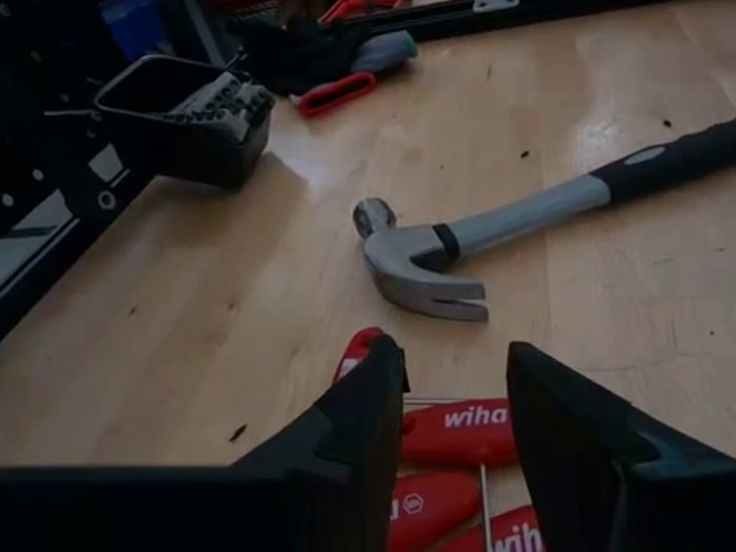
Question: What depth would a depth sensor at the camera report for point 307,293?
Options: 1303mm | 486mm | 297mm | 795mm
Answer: 297mm

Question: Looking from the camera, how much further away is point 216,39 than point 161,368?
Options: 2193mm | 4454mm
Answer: 2193mm

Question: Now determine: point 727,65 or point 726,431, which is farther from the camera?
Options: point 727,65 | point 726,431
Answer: point 727,65

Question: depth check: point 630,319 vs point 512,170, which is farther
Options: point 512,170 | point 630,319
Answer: point 512,170

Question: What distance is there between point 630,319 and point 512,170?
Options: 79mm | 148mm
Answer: 148mm

